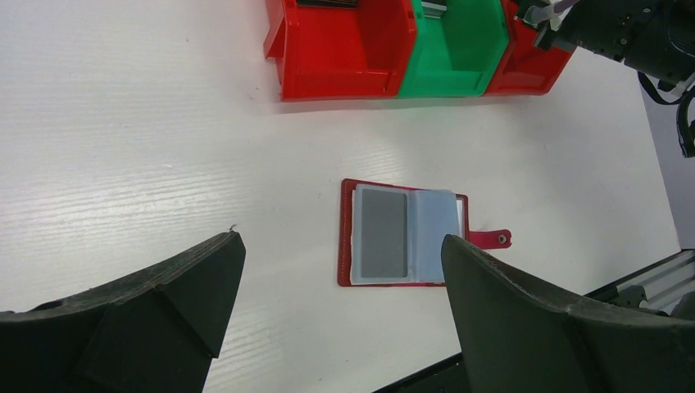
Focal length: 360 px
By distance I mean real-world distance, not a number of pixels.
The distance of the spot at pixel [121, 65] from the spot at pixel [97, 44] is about 2.2 cm.
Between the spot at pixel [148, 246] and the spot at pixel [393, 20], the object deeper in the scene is the spot at pixel [393, 20].
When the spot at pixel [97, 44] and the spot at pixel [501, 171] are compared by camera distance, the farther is the spot at pixel [501, 171].
